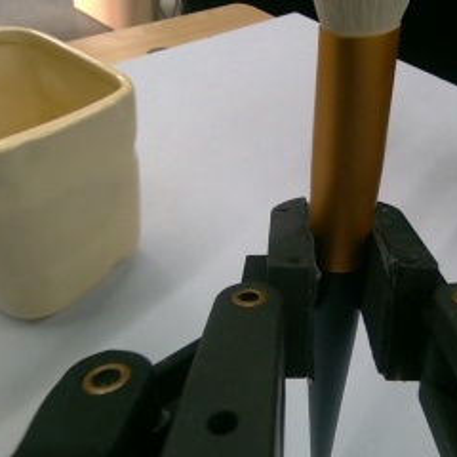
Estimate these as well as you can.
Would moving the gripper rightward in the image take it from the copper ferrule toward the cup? No.
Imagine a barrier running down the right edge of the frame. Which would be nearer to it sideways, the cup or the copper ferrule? The copper ferrule.
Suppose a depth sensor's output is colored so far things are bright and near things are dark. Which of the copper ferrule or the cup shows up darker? The copper ferrule.
